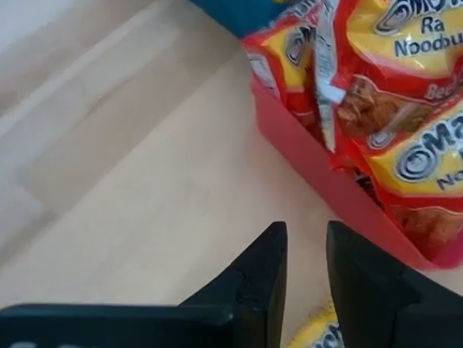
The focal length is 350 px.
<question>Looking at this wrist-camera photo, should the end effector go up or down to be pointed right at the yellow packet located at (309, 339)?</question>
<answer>Down</answer>
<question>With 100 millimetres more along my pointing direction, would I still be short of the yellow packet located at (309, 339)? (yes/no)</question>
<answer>No</answer>
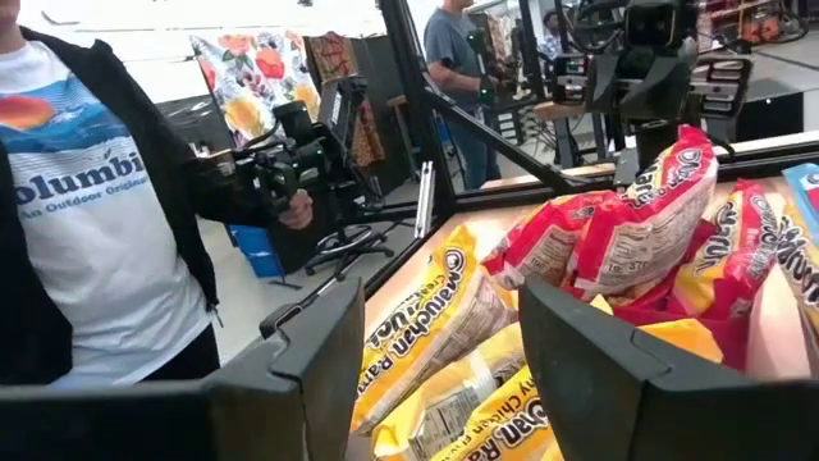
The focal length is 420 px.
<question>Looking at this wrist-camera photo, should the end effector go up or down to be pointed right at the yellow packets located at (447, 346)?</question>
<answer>Down</answer>
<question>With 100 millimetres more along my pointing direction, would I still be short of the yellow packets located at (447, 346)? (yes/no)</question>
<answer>No</answer>
